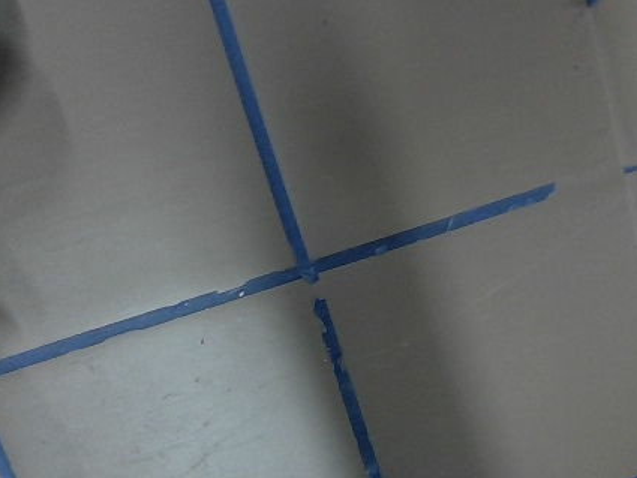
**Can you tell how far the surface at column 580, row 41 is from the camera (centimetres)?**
48.1cm

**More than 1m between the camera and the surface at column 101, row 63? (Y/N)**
N

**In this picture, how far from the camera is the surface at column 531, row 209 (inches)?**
19.2in

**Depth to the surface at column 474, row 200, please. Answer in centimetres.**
48.3cm

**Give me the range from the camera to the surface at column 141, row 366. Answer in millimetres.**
470mm

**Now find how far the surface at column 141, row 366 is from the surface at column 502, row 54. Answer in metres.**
0.323m

